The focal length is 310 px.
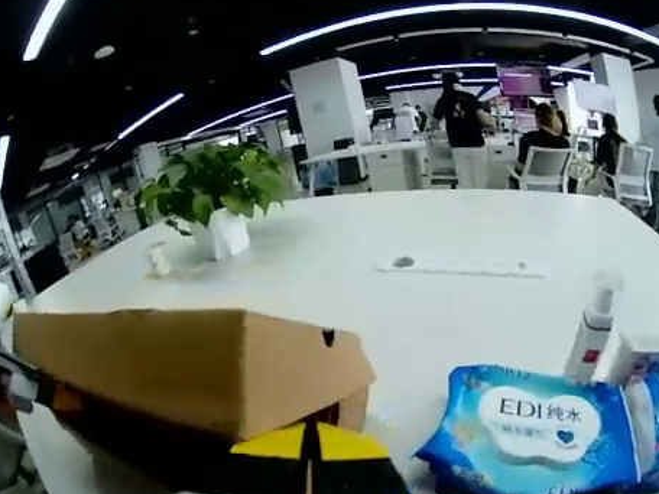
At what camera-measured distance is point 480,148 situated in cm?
244.7

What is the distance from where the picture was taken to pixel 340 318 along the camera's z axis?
0.411 meters

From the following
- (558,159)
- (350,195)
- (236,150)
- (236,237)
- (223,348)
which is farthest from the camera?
(558,159)

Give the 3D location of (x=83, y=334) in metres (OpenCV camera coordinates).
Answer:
(-0.131, 0.043, 0.118)

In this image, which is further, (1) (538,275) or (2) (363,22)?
(2) (363,22)

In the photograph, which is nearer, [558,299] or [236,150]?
[558,299]

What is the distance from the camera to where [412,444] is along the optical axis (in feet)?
0.689

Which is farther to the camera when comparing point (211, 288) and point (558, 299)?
point (211, 288)

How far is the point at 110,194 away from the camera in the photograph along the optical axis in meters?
5.201

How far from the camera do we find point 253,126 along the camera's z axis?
6.055 metres

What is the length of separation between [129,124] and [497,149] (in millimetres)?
6161

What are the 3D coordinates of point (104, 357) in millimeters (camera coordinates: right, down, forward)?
(-104, 48, 105)

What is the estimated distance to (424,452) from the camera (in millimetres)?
164

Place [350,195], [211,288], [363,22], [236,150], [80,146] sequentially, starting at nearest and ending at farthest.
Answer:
1. [211,288]
2. [236,150]
3. [350,195]
4. [363,22]
5. [80,146]

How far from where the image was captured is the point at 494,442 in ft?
0.506

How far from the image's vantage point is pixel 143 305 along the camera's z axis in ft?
1.888

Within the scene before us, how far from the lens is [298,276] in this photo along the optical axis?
22.11 inches

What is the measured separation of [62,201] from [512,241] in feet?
22.991

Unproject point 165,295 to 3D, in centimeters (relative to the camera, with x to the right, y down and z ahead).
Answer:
(-36.6, 10.2, 60.4)

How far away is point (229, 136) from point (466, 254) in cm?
645.8

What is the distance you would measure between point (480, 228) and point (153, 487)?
2.358 ft

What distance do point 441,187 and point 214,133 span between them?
5.032m
